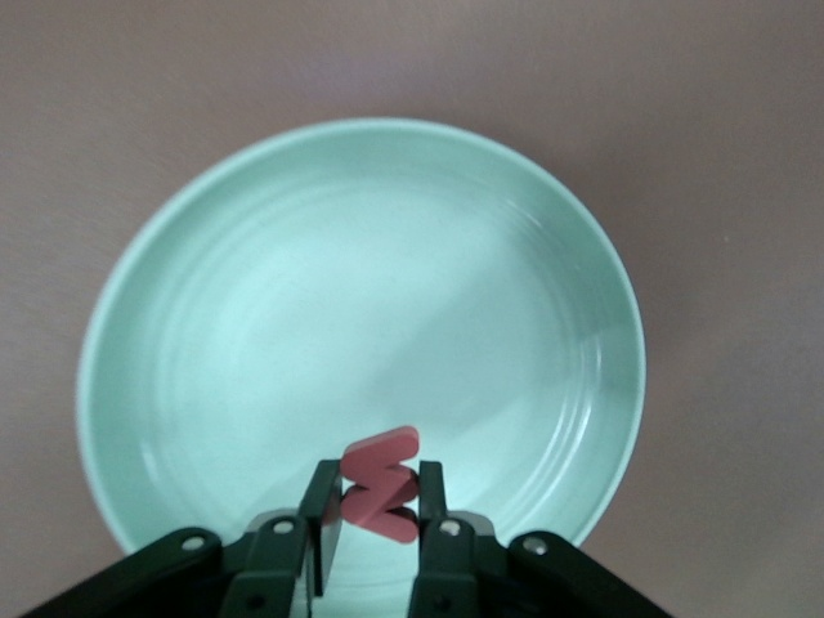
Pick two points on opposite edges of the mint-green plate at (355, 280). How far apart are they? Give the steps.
True span ≈ 18.7 cm
Opposite edges: (87, 338), (641, 327)
Apparent span = sqrt((641 - 87)^2 + (338 - 327)^2) = 554 px
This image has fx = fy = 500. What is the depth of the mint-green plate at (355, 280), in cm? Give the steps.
Distance = focal length * true span / apparent span = 500 * 18.7 / 554 = 16.9 cm
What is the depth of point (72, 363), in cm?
17.5
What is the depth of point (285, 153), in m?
0.151
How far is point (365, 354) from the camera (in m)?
0.190
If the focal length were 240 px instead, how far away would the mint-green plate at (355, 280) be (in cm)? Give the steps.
Distance = focal length * true span / apparent span = 240 * 18.7 / 554 = 8.1 cm
